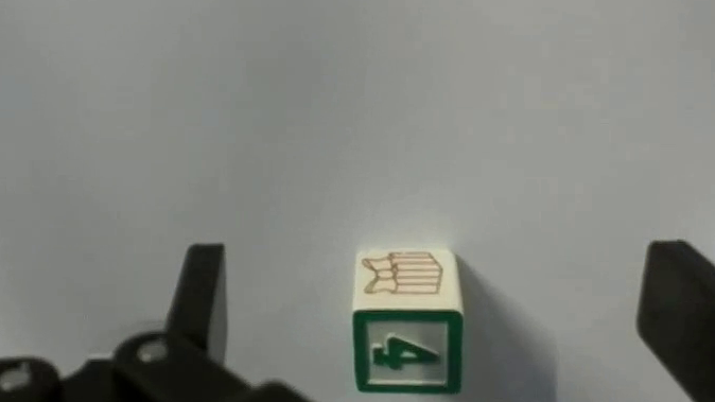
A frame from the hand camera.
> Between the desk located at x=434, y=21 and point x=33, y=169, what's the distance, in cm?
12.7 centimeters
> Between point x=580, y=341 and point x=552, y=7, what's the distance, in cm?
10.6 centimeters
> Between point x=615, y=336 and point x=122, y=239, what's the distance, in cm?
15.5 centimeters
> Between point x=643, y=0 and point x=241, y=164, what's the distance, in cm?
11.4 centimeters
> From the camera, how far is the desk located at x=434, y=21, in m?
0.201 meters
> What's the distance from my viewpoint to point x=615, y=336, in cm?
24.7 centimeters
